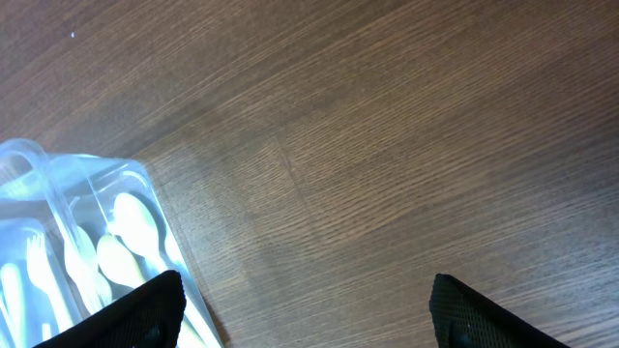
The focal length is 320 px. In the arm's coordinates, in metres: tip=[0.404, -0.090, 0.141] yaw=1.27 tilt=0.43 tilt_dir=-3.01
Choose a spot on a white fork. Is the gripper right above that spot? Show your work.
White fork: at (40, 270)
Where the gripper would land: (344, 210)
Error right in the picture ≈ -0.303 m
Error up in the picture ≈ -0.072 m
Picture right, in the arm's axes = (cos(yaw), sin(yaw)) = (cos(1.27), sin(1.27)) = (0.296, 0.955)
Picture up, in the arm's axes = (-sin(yaw), cos(yaw)) = (-0.955, 0.296)
Move = error right × picture right + error up × picture up = -0.303 × (0.296, 0.955) + (-0.072) × (-0.955, 0.296) = (-0.021, -0.311) m
Target = tip + move = (0.404, -0.090) + (-0.021, -0.311) = (0.383, -0.401) m
Distance to move = √((-0.021)² + (-0.311)²) = 0.312 m
Lined up (within 0.02 m)? 0.312 ≥ 0.02, so no
